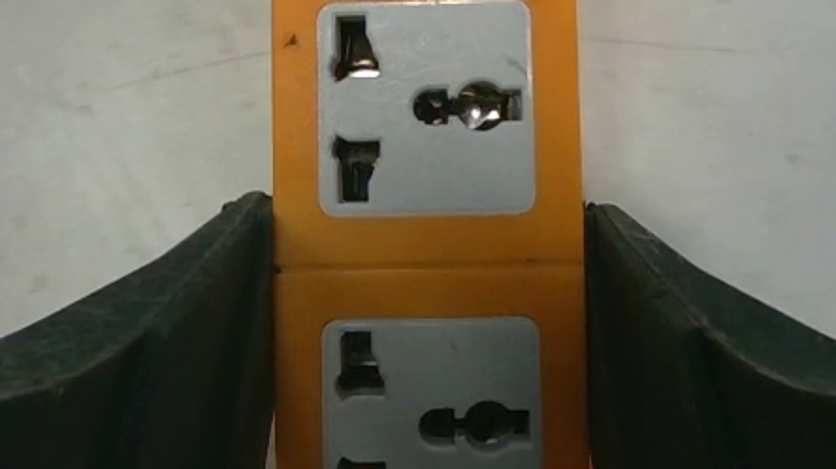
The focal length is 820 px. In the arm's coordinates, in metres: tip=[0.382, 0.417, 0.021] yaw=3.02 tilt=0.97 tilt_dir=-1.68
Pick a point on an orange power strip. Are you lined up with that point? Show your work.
Orange power strip: pixel (432, 451)
Where the gripper would land if lowered vertically: (429, 219)
Gap right in the picture ≈ 0.001 m
Gap up in the picture ≈ -0.035 m
Picture right, in the arm's axes = (cos(yaw), sin(yaw)) = (cos(3.02), sin(3.02)) = (-0.993, 0.121)
Picture up, in the arm's axes = (-sin(yaw), cos(yaw)) = (-0.121, -0.993)
Move = gap right × picture right + gap up × picture up = 0.001 × (-0.993, 0.121) + (-0.035) × (-0.121, -0.993) = (0.003, 0.035) m
Target = tip + move = (0.382, 0.417) + (0.003, 0.035) = (0.385, 0.452) m
Distance to move = √(0.003² + 0.035²) = 0.035 m
Lined up (within 0.02 m)? 0.035 ≥ 0.02, so no
